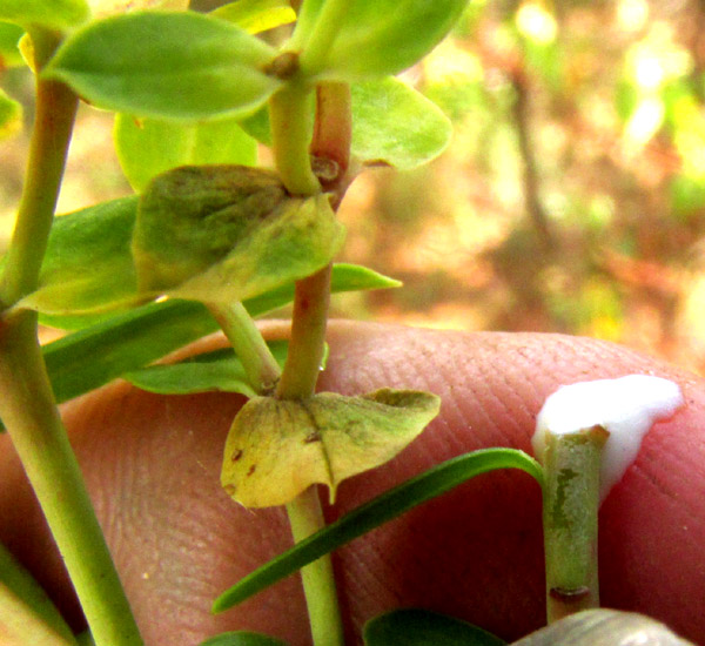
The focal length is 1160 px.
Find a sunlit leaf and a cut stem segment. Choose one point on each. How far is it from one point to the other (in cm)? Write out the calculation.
Sunlit leaf: at (159, 332), depth ≈ 7.2 cm
Cut stem segment: at (571, 519), depth ≈ 6.3 cm
Difference in the image plane ≈ 2.6 cm
Depth difference = 7.2 - 6.3 = 0.9 cm
Distance = √(difference in the image plane² + depth difference²) = √(2.6² + 0.9²) = 2.8 cm
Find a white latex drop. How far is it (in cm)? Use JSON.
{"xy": [610, 414], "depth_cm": 7.2}
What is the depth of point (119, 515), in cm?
8.5
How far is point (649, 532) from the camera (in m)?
0.07
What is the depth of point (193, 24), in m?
0.05
